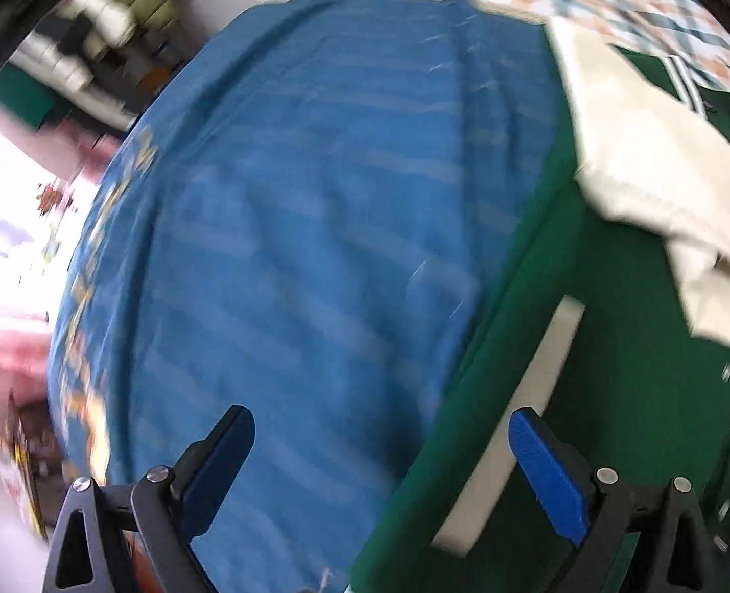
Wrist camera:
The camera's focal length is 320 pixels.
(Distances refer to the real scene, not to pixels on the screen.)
Can you measure the spot at pixel (207, 173) to the spot at pixel (279, 542)?
=> Roughly 33 cm.
Can you measure the spot at pixel (355, 263) to the spot at pixel (356, 89)?
=> Roughly 17 cm.
Can you measure the spot at pixel (535, 260) to the spot at pixel (184, 526)?
=> Roughly 20 cm.
between the spot at pixel (184, 526) and the spot at pixel (356, 89) which is further from camera
=> The spot at pixel (356, 89).
What is the distance between the camera and the spot at pixel (355, 263)?
=> Roughly 20 cm.
